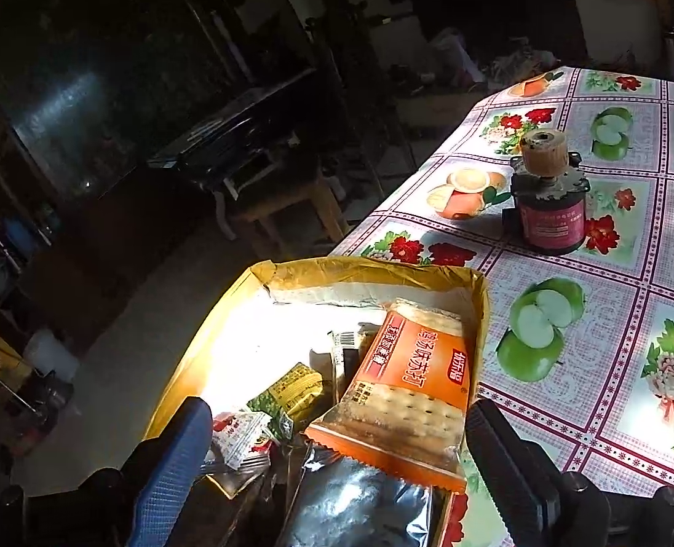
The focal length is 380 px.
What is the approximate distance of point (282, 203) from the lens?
1.41 m

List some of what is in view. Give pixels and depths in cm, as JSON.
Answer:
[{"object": "fruit-and-flower cloth", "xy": [650, 305], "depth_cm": 18.5}, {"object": "tan cap", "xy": [546, 155], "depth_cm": 20.8}, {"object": "orange cracker packet", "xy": [404, 398], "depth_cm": 16.2}, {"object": "shallow yellow-rimmed cardboard tray", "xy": [362, 266], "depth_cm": 27.0}, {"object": "silver bag", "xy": [356, 539], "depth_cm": 12.1}]

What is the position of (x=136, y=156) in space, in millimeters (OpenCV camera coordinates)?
(-1529, -920, 2506)

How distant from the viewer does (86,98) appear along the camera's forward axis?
2131mm

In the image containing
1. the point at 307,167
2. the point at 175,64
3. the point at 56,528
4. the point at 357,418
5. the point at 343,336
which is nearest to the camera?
the point at 56,528

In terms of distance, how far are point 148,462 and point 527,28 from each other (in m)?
2.49

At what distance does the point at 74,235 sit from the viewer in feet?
7.12

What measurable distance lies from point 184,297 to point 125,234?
0.87 m

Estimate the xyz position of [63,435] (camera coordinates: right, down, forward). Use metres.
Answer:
(-1.605, 0.912, 1.625)

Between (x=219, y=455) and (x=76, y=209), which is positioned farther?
(x=76, y=209)

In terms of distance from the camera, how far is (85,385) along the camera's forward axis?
6.249 feet

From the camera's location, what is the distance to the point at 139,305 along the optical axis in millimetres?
2310

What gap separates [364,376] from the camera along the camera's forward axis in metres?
0.17

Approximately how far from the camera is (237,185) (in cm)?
181.9

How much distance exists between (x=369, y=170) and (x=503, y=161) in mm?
1151

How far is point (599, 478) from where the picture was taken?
135 mm

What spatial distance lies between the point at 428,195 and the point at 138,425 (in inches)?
64.75

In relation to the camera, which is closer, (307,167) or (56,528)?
(56,528)
